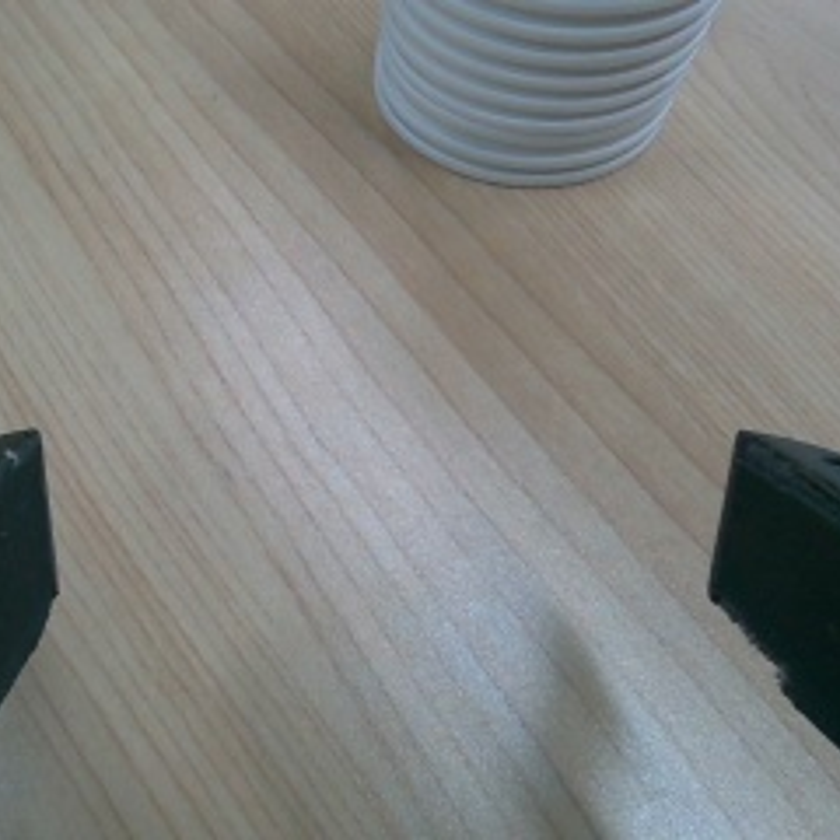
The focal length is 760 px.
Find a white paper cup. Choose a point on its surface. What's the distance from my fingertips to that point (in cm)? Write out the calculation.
Where the fingertips would meet: pixel (373, 463), depth ≈ 11.2 cm
White paper cup: pixel (530, 85), depth ≈ 15.4 cm
Forward = object depth − fingertip depth = 15.4 − 11.2 = 4.2 cm
Right of the fingertips ≈ 3.5 cm
Down from the fingertips ≈ -7.4 cm
Distance = √(forward² + right² + down²) = √(4.2² + 3.5² + (-7.4)²) = 9.2 cm
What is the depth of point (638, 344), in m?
0.155
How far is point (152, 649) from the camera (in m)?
0.128
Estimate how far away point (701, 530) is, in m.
0.136
